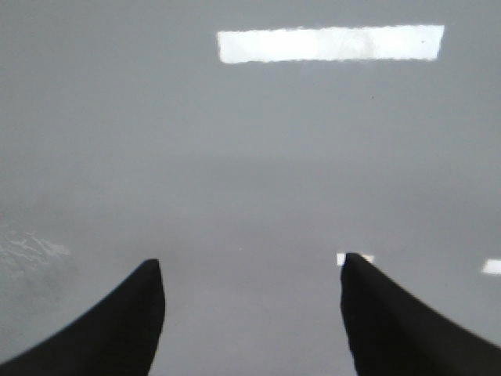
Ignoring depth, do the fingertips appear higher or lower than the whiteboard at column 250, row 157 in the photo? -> Lower.
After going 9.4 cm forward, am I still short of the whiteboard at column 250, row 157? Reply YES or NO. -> YES.
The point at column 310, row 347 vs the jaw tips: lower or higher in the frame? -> Lower.
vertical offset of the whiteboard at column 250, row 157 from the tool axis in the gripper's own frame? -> Down: 2.1 cm.
